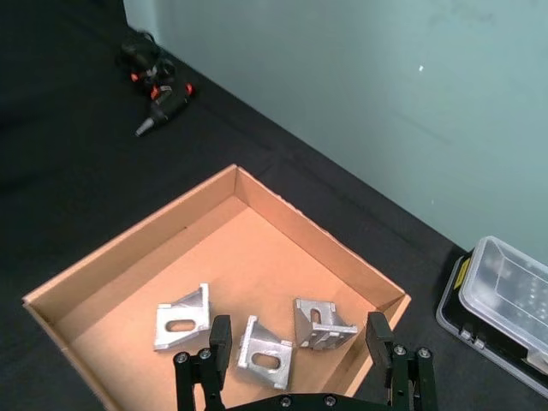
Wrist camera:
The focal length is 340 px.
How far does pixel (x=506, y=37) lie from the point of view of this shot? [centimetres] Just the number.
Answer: 46.2
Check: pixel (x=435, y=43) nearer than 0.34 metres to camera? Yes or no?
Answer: no
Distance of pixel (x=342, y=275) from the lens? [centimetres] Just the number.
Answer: 31.2
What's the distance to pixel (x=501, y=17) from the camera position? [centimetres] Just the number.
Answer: 45.4
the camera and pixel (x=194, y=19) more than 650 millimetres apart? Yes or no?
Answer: yes
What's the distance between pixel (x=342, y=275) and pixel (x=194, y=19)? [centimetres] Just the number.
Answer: 80.6
